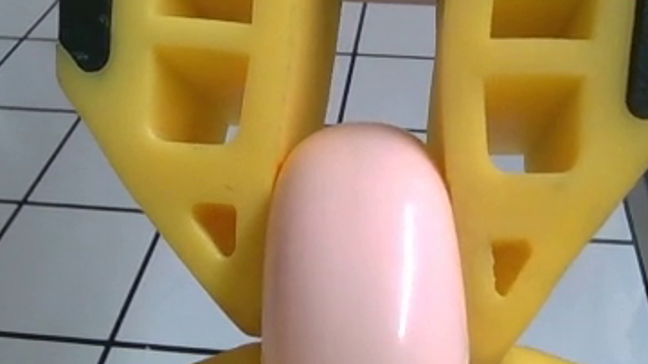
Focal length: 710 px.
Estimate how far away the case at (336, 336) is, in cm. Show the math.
True span ≈ 1.9 cm
Opposite edges: (261, 336), (467, 336)
Span in the image = 467 - 261 = 206 px
Distance from the camera = focal length × true span / span in the image = 710 × 1.9 / 206 = 6.5 cm
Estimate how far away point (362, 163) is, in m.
0.072
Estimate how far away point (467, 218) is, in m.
0.077
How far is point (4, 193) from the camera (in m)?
0.480
